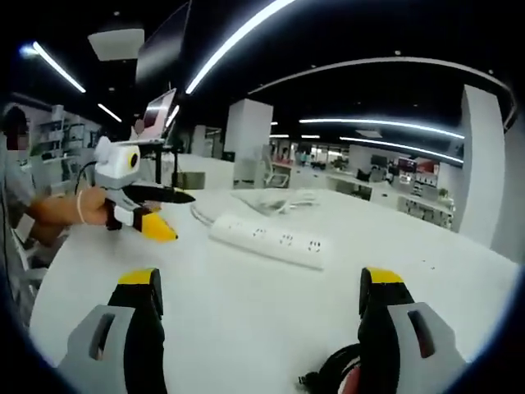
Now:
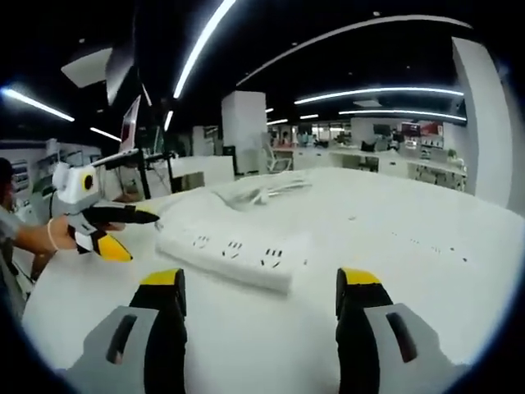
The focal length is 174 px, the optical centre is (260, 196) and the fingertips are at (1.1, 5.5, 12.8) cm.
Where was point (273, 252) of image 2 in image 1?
[314, 243]
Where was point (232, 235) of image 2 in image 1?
[281, 231]
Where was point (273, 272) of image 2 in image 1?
[316, 256]
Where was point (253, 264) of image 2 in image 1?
[303, 249]
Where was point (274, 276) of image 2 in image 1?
[316, 260]
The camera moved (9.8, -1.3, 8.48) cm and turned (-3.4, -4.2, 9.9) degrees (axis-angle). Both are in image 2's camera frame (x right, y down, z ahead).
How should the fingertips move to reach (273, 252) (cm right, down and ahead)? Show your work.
Match in image 1: (314, 243)
Lens distortion: too large to triangulate
Depth by eye ~ 16.2 cm
Right of the camera ~ 1.2 cm
Down from the camera ~ 5.4 cm
Offset = (right, down, depth) - fingertips = (1.2, 5.4, 16.2) - (1.1, 5.5, 12.8) = (0.1, -0.1, 3.4) cm
Would the fingertips close on that exact spot? no
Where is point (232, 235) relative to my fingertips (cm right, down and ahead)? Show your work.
Match in image 1: (281, 231)
Lens distortion: small
With the camera's turn undone = (281, 231) rotated by (3.4, 4.2, -9.9) degrees = (299, 216)
Parallax in x = 299 - 232 = 67 px
Pixels from centre = 299 - 260 = 39 px
Depth = (focal length * move right - pixels from centre * move ahead) / parallax = (174 * 9.8 - 39 * 8.48) / 67 = (1705.2 - 330.72) / 67 = 1374.48 / 67 = 20.5 cm
Right of the camera = (x - centre x) * depth / focal length = (232 - 260) * 20.5 / 174 = -3.3 cm
Down from the camera = (y - centre y) * depth / focal length = (235 - 196) * 20.5 / 174 = 4.6 cm
Offset = (right, down, depth) - fingertips = (-3.3, 4.6, 20.5) - (1.1, 5.5, 12.8) = (-4.4, -0.9, 7.7) cm
Would the fingertips close on that exact spot? no
